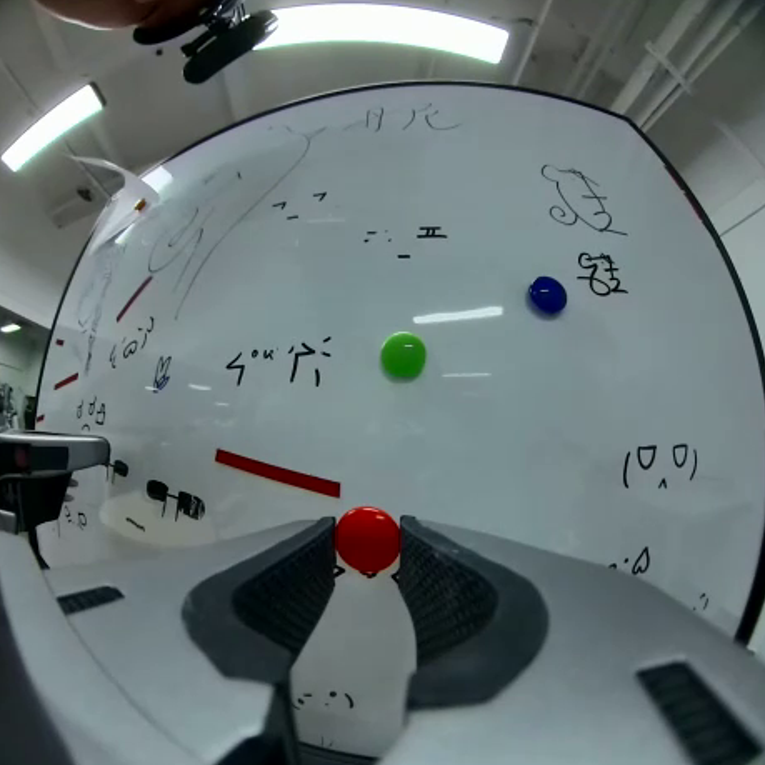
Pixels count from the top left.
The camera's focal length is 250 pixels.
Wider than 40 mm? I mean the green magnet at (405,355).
No
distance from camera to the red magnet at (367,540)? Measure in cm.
10.4
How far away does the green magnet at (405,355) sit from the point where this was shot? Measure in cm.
15.9
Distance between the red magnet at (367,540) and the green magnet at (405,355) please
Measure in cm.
10.8
